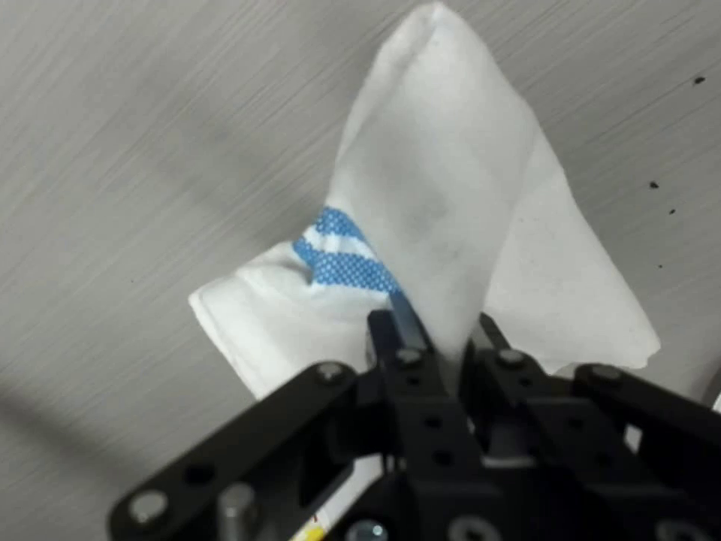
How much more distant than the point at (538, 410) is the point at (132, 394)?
29.6cm
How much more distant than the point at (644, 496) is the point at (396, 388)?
3.5cm
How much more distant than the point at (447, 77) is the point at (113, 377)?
25.1cm
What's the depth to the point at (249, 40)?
25.0cm
